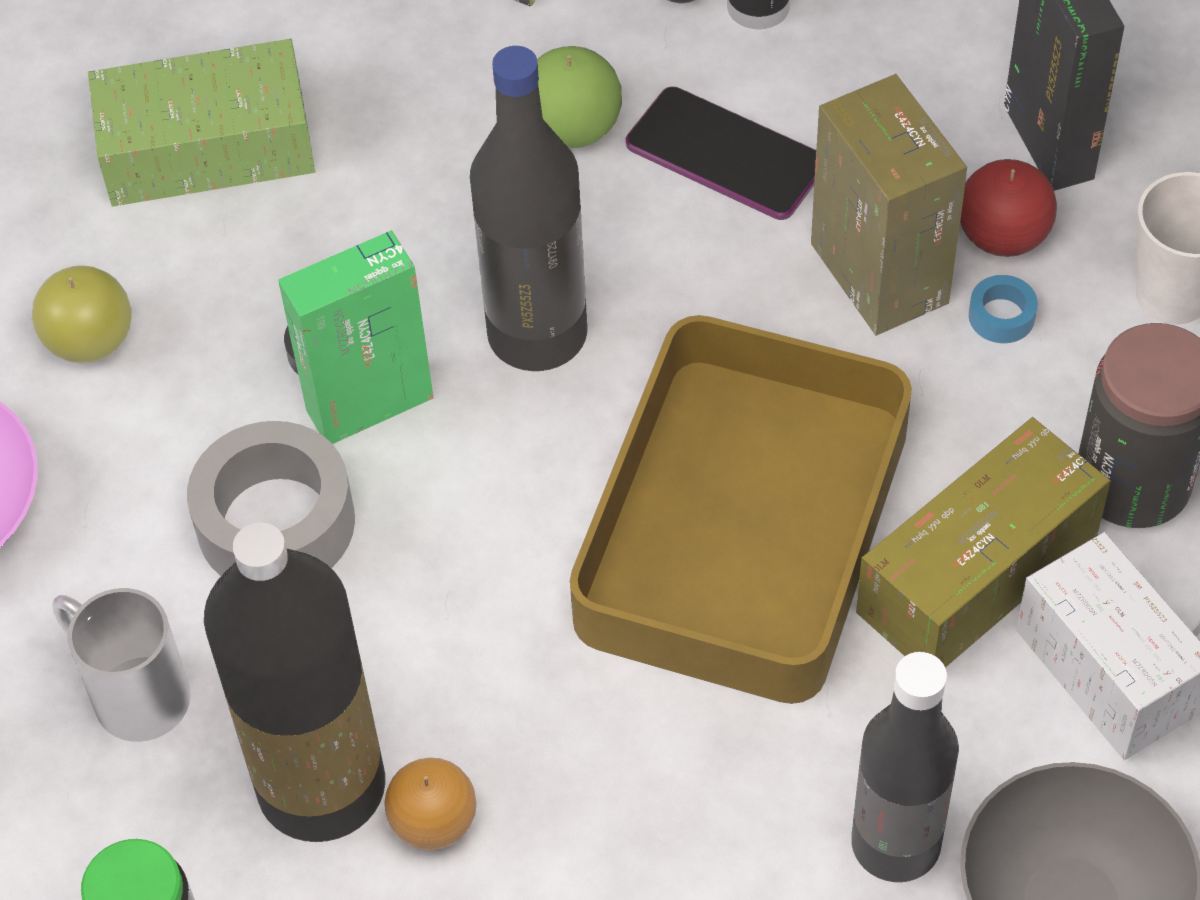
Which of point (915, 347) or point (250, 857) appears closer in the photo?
point (250, 857)

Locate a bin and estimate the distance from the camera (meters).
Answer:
(741,508), 1.919 meters

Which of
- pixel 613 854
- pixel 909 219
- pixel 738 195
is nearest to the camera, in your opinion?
pixel 613 854

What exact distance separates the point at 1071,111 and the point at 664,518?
1.432 feet

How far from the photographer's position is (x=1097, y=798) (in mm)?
1757

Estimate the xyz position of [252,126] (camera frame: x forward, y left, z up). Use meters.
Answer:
(2.052, 0.267, 0.248)

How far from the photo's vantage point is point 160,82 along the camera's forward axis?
2.08 m

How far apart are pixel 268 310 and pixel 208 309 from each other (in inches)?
1.81

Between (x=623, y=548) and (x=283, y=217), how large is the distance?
0.41 meters

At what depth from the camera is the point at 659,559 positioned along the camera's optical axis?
1.90m

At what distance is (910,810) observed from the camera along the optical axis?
166.9cm

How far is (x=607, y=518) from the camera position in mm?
1880

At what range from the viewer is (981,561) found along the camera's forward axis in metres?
1.80

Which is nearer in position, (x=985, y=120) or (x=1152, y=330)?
(x=1152, y=330)

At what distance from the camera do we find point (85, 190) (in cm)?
210.2

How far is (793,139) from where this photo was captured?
2.10 m

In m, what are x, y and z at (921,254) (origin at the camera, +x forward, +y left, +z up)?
(1.943, -0.234, 0.142)

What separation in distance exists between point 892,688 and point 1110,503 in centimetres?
20.7
